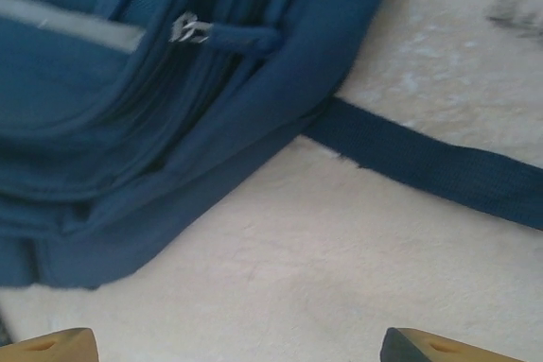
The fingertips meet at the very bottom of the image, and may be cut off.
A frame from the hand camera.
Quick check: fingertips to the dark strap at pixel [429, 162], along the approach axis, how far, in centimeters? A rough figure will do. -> 9cm
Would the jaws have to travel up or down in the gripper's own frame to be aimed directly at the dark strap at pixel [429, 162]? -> up
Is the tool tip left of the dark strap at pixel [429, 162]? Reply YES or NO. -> YES
